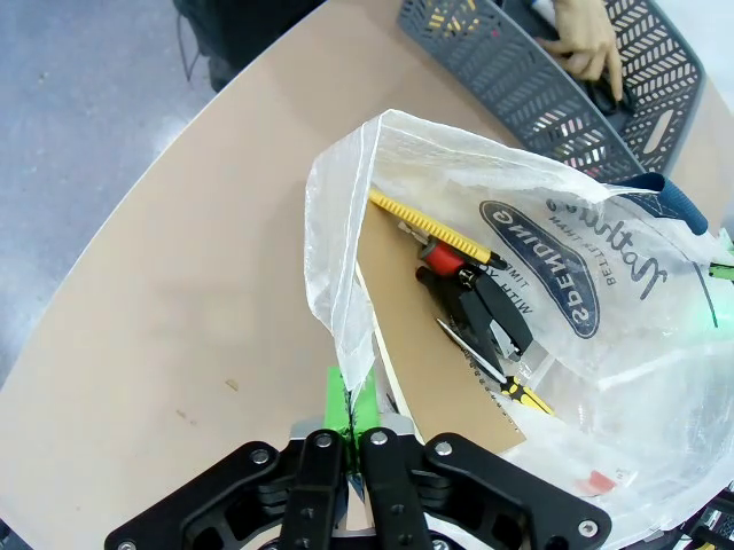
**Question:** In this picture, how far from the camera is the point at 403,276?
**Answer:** The point at 403,276 sits about 32.6 centimeters away.

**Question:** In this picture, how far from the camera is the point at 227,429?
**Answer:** The point at 227,429 sits about 35.8 centimeters away.

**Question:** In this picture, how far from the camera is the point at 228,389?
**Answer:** The point at 228,389 sits about 35.8 centimeters away.

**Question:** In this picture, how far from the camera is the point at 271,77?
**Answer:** The point at 271,77 sits about 35.2 centimeters away.

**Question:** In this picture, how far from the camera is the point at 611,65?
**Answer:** The point at 611,65 sits about 36.7 centimeters away.

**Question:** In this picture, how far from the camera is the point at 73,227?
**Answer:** The point at 73,227 sits about 111.5 centimeters away.

